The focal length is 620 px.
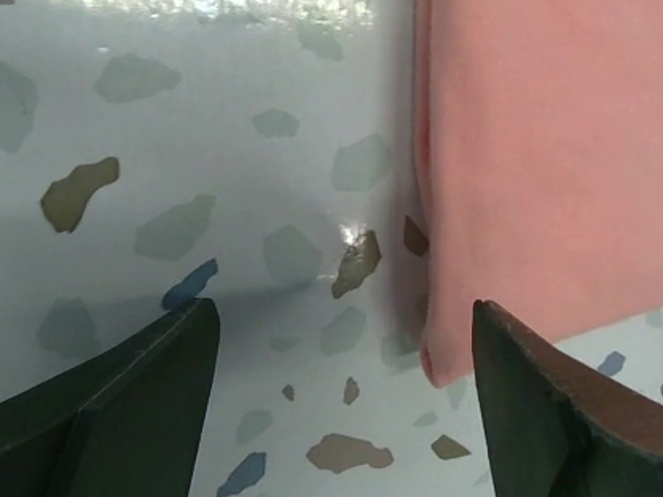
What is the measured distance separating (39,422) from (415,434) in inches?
5.53

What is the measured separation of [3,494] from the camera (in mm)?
66

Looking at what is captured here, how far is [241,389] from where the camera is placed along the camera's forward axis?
6.60 inches

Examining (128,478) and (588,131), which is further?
(588,131)

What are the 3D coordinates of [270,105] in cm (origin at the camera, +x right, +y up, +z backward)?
(-1.5, 3.5, -15.0)

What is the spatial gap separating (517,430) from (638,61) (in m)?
0.131

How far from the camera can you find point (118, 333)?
0.149m

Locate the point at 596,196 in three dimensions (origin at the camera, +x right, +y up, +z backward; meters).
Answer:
(0.082, 0.016, -0.185)

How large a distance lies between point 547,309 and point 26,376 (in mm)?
140

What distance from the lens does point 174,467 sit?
120mm

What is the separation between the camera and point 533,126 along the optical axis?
0.168 meters

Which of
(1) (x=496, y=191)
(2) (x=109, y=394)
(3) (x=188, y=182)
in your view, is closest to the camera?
(2) (x=109, y=394)

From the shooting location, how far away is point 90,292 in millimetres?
144

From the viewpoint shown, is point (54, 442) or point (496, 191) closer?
point (54, 442)

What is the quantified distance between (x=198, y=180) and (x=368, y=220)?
0.160ft

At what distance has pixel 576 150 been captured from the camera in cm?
17.7

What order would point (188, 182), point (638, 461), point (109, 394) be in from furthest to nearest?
point (188, 182)
point (109, 394)
point (638, 461)

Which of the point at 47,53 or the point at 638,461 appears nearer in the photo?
the point at 638,461

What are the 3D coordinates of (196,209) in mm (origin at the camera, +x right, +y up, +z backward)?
(-32, 9, -149)

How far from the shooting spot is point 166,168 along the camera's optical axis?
14.3cm

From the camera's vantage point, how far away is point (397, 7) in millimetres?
158

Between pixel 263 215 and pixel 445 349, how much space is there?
0.063 m
